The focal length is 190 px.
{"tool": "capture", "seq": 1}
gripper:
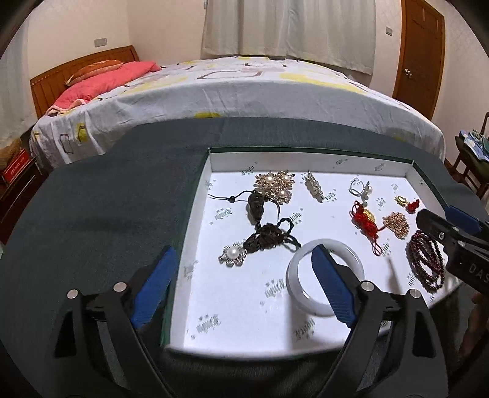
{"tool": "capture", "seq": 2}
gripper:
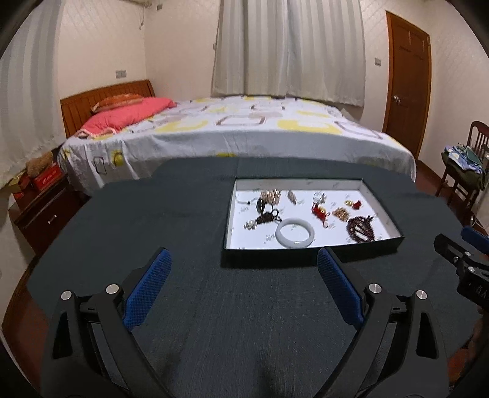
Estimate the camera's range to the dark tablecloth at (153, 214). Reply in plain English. 38.0cm from the camera.
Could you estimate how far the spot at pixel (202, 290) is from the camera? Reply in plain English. 24.2cm from the camera.
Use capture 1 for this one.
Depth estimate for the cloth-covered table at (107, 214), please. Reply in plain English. It's 19.1cm away.
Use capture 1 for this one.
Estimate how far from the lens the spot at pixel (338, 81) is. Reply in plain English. The spot at pixel (338, 81) sits about 49.7cm away.
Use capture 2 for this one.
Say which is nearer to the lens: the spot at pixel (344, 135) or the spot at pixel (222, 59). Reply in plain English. That would be the spot at pixel (344, 135).
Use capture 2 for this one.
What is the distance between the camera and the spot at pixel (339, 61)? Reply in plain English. Approximately 139.9cm.
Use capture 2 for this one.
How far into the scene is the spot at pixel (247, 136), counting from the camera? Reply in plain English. Looks like 66.8cm.
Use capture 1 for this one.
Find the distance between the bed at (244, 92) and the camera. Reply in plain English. Looks like 42.7cm.
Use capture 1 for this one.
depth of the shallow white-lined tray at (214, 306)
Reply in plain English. Close to 12.7cm.
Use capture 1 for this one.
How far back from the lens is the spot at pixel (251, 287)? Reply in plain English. I'd say 13.8cm.
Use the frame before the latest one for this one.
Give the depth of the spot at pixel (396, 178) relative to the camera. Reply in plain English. Maybe 23.5cm.
